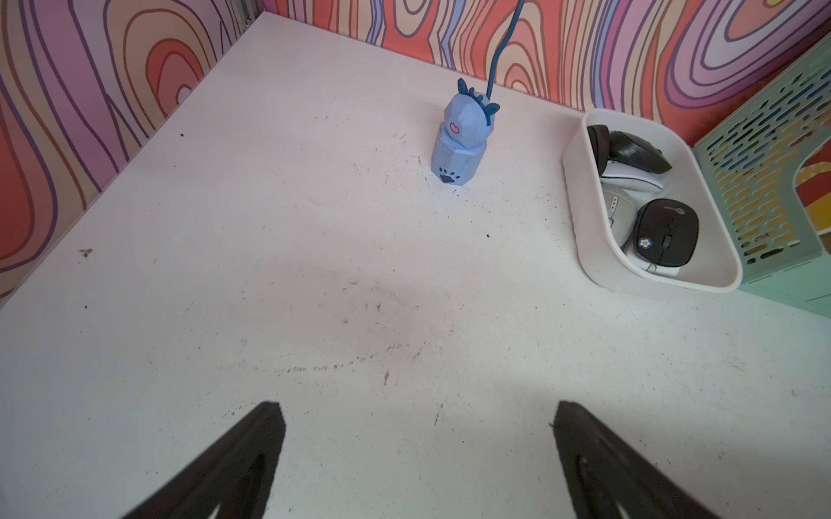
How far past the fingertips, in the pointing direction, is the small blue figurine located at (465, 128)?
About 28 cm.
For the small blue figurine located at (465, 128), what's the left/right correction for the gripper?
Right: 5 cm.
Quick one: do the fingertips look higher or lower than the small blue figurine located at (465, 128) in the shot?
Lower.
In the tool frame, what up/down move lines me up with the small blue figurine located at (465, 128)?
Up: 6 cm.
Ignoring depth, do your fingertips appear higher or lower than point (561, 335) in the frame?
Lower.
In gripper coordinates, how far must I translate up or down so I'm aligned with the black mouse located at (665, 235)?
Down: 4 cm.
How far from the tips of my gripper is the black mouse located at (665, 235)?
About 38 cm.
